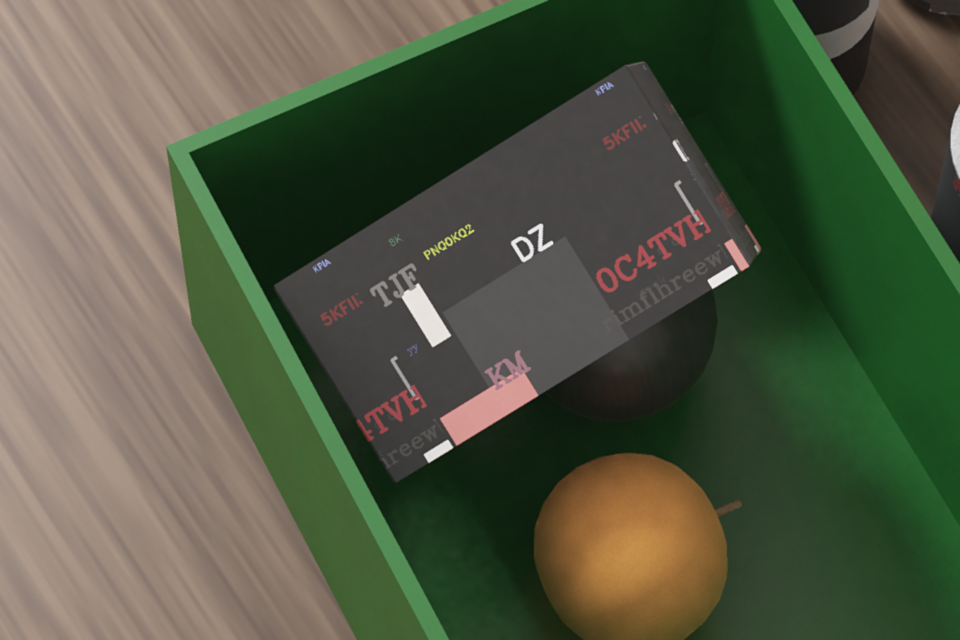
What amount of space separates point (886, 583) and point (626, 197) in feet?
0.587

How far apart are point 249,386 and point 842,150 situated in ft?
0.672

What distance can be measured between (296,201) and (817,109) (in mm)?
172

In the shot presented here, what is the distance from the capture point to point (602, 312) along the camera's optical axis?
111.7cm

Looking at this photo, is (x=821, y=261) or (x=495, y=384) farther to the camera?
(x=821, y=261)

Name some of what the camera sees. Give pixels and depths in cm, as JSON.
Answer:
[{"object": "box", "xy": [518, 270], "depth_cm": 111.9}]

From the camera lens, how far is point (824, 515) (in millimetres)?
1219

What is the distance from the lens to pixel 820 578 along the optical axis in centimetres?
120.9

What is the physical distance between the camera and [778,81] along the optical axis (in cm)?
120.3

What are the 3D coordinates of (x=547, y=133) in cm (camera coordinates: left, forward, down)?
(-2.0, 111.5, -5.6)

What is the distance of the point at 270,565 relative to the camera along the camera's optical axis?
1.214 m

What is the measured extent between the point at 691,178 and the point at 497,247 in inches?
2.46

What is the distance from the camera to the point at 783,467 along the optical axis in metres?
1.227

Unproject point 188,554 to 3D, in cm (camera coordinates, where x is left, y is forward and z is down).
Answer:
(9.6, 121.6, 7.7)

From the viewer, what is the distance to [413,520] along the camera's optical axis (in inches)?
47.96

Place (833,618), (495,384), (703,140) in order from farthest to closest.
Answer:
1. (703,140)
2. (833,618)
3. (495,384)

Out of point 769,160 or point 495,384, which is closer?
point 495,384

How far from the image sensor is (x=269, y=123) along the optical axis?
3.793ft
